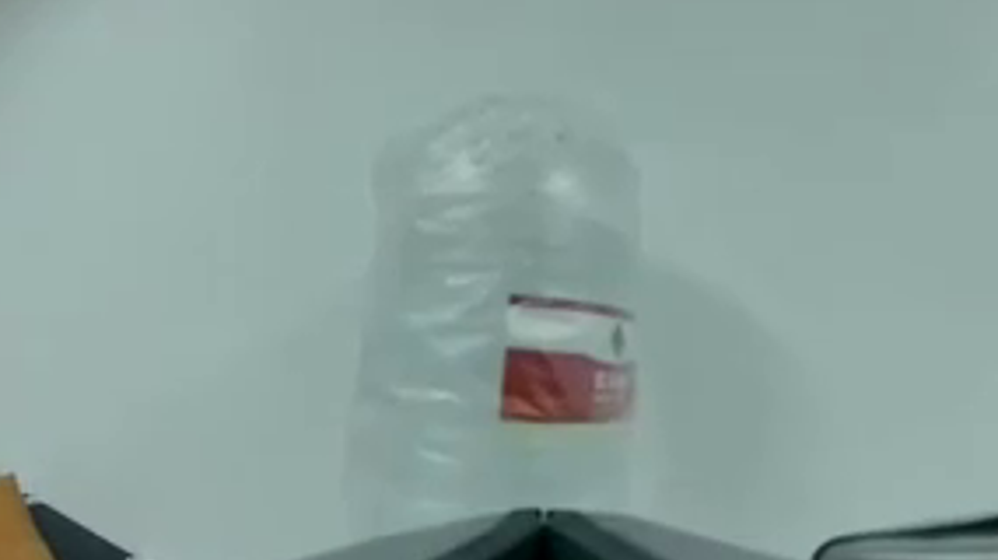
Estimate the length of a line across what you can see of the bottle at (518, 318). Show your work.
Physical size ≈ 22.8 cm
Edge pixels: (369, 314), (631, 321)
Size in the image = √((631 - 369)² + (321 - 314)²) = 262 px
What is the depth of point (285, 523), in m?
0.719
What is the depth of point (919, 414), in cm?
57.1
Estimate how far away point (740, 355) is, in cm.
63.6
